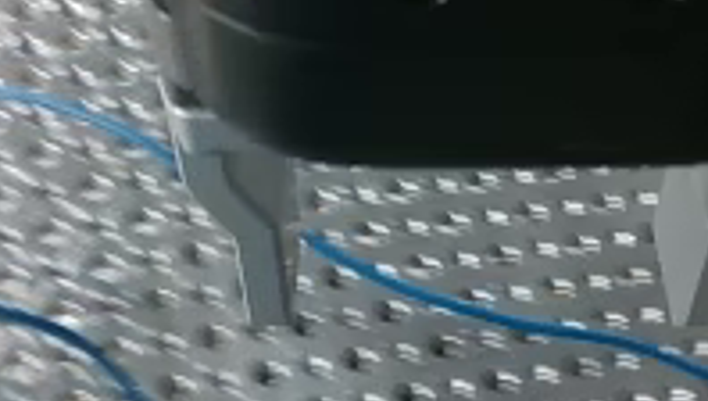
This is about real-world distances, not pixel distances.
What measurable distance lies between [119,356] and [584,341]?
0.479ft

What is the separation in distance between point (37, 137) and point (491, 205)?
15.1 cm

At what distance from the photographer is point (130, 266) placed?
34.1 centimetres

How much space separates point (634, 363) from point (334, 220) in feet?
0.35

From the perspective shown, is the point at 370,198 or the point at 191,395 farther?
the point at 370,198

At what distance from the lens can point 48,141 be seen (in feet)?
1.18

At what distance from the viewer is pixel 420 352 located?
0.34 meters

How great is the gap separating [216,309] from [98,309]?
0.04 m

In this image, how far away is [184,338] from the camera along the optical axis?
1.088 ft

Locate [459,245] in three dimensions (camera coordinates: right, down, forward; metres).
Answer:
(0.035, 0.015, 0.359)

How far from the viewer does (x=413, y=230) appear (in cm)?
35.9

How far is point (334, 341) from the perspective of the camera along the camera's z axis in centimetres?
33.7

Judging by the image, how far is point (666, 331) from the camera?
1.156 ft

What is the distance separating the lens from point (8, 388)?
318mm

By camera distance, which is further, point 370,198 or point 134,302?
point 370,198

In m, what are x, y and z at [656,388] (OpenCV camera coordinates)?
(0.097, 0.060, 0.341)

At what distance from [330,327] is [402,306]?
0.02 meters

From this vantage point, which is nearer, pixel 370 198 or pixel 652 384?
pixel 652 384

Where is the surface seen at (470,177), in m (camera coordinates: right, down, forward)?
(0.040, -0.008, 0.372)

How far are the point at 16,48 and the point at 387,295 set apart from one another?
151mm

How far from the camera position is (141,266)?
0.34 m
